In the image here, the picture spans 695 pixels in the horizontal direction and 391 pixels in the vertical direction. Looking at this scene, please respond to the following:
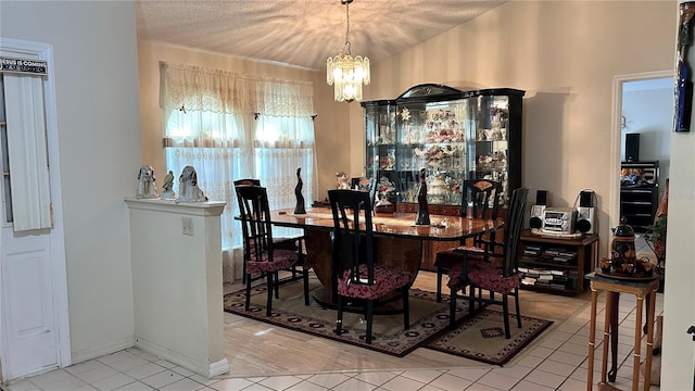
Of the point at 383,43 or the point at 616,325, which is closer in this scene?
the point at 616,325

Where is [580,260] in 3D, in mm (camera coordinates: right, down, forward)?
(2174, 603, 4719)

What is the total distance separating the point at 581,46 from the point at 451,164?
5.76 feet

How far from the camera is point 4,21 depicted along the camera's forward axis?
9.61ft

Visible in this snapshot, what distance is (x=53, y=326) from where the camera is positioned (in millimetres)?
3232

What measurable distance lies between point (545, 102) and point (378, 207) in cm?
213

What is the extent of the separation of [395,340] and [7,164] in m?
2.75

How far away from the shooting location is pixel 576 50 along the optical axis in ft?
16.6

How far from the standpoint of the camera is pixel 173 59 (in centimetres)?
482

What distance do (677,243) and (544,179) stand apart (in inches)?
130

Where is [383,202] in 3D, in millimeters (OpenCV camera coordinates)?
(349, 68, 4848)

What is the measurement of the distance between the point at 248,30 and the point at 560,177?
11.4 ft

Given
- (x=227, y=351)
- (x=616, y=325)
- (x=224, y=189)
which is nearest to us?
(x=616, y=325)

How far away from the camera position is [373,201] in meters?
5.42

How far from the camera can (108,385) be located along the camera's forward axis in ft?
9.93

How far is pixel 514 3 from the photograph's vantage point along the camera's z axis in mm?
5391

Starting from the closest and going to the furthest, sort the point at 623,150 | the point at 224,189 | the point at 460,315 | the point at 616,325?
1. the point at 616,325
2. the point at 460,315
3. the point at 224,189
4. the point at 623,150

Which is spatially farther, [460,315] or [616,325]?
[460,315]

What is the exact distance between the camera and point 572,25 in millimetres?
5047

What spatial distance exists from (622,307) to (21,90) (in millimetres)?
4815

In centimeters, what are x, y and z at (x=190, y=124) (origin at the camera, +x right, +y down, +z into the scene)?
(-153, -69, 492)

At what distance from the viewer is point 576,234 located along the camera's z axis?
4891 mm

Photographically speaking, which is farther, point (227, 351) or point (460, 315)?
point (460, 315)
